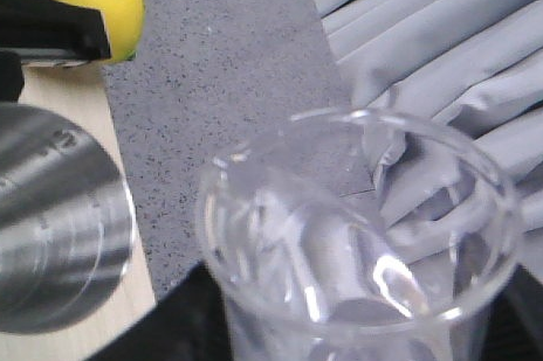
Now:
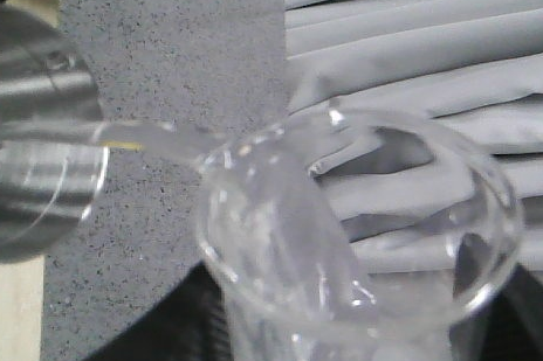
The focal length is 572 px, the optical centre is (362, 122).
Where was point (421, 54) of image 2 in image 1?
[463, 16]
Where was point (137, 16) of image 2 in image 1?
[181, 70]
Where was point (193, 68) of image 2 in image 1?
[248, 100]
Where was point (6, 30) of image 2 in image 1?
[0, 124]
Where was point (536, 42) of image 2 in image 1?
out of view
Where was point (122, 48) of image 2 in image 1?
[175, 103]
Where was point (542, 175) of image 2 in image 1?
out of view
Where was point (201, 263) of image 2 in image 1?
on the gripper
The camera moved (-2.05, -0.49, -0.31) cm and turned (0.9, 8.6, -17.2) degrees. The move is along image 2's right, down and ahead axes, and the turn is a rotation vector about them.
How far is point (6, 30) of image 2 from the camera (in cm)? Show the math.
Match in image 1: (0, 124)
Lens distortion: small
Corrected for the turn = (0, 124) rotated by (-0.9, -8.6, 17.2) degrees = (-115, 0)
Parallax in x = -115 − 6 = -121 px
Pixels from centre = -115 − 362 = -477 px
Depth = (focal length × move right − pixels from centre × move ahead) / parallax = (572 × (-2.05) − (-477) × (-0.31)) / (-121) = (-1172.6 − 147.87) / (-121) = -1320.47 / (-121) = 10.9 cm
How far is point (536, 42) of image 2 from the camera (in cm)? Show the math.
Match in image 1: out of view, so can't triangulate
Depth by eye ≈ 54.2 cm
